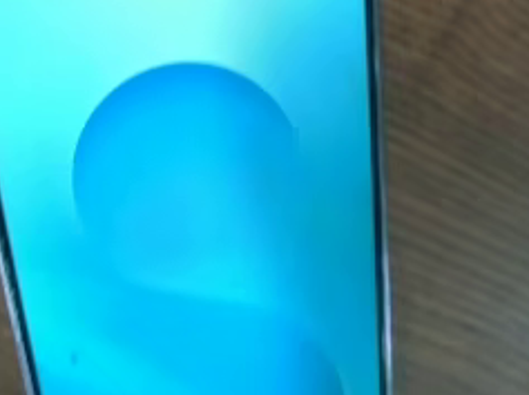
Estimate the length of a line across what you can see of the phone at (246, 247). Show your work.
True size ≈ 7.0 cm
Edge pixels: (5, 280), (381, 230)
Size in the image = sqrt((381 - 5)^2 + (280 - 230)^2) = 379 px
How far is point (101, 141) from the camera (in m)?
0.125
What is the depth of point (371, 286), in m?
0.139
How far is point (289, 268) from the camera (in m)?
0.136
